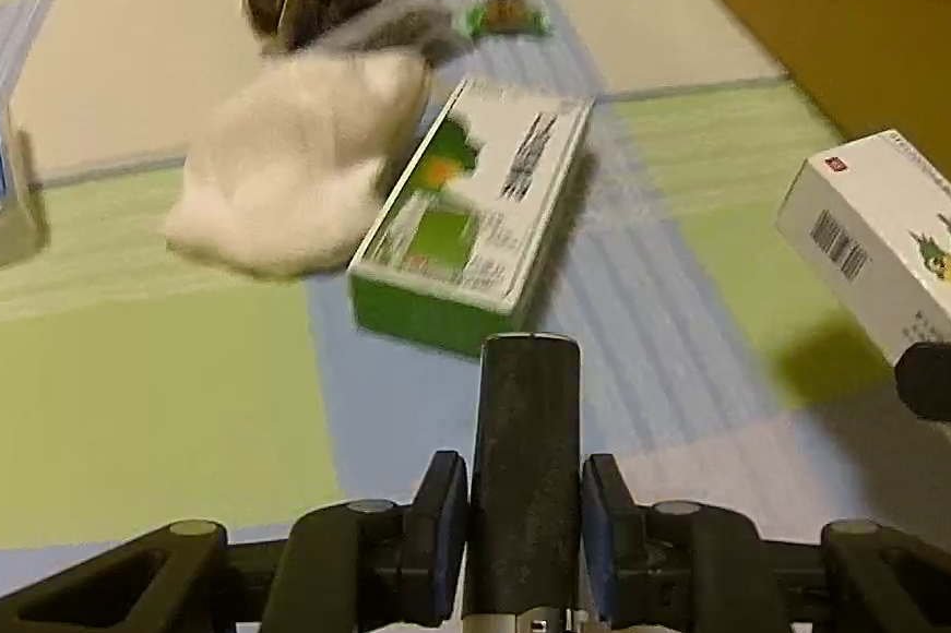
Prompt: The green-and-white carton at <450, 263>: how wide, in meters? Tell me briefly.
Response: About 0.057m across.

